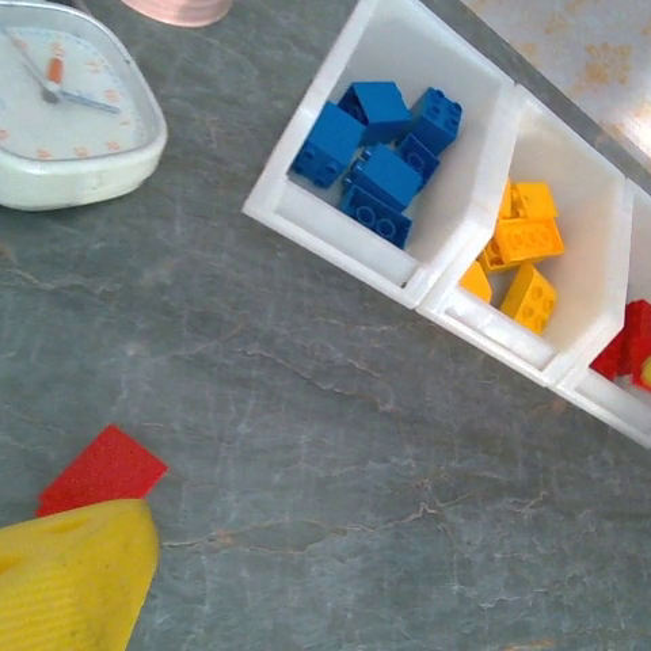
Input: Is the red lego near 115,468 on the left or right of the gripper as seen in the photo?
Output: left
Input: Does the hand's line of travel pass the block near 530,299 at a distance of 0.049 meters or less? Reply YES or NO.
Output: NO
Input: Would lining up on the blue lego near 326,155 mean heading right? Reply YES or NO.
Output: NO
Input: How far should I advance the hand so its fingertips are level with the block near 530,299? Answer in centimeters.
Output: 29.3 centimeters
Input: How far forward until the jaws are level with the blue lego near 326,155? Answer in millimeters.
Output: 276 millimeters
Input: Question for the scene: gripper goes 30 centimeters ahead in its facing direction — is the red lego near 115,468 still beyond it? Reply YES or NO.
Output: NO
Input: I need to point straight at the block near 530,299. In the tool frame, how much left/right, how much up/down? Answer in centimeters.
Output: 8.6 centimeters right, 8.0 centimeters down
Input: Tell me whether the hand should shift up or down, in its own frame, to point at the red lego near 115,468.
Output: down
